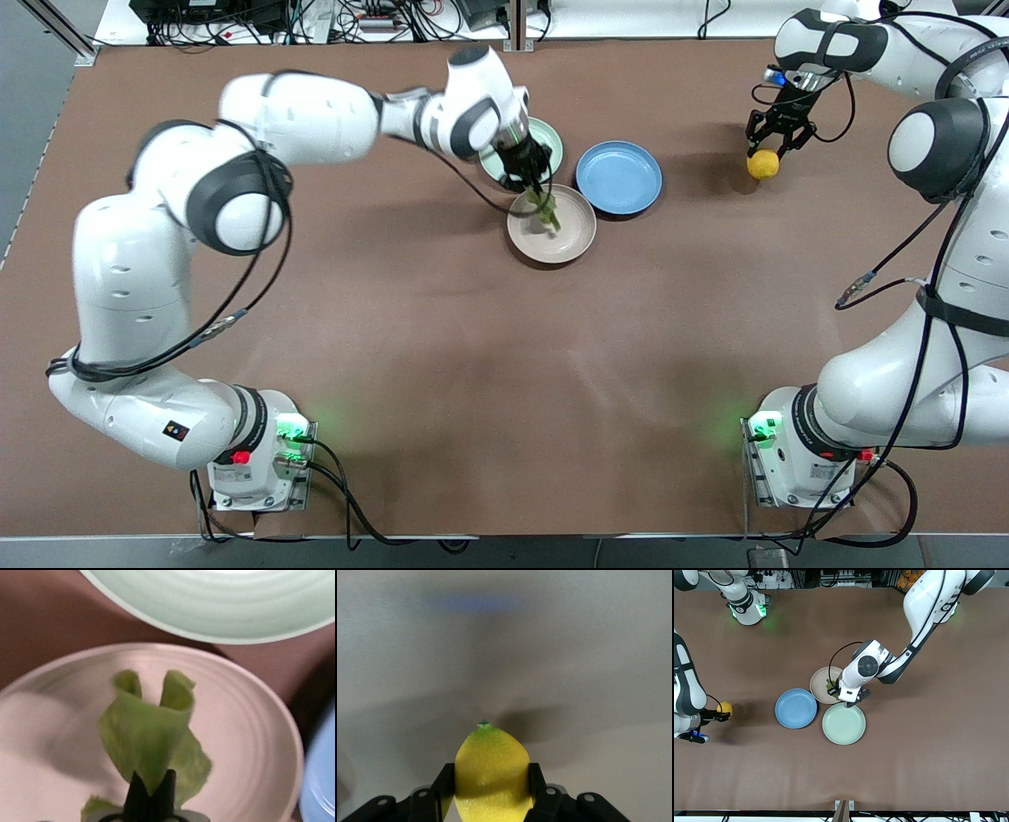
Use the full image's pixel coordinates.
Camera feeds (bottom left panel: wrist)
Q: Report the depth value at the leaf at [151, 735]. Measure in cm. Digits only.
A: 15.7
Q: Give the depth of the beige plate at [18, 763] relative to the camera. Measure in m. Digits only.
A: 0.233
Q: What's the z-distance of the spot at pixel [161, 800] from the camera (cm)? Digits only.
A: 14.0
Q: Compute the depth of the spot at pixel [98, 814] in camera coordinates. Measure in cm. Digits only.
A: 13.4
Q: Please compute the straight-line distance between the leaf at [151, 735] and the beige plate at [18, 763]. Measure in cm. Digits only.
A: 11.0
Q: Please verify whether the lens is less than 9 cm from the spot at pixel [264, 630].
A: nope
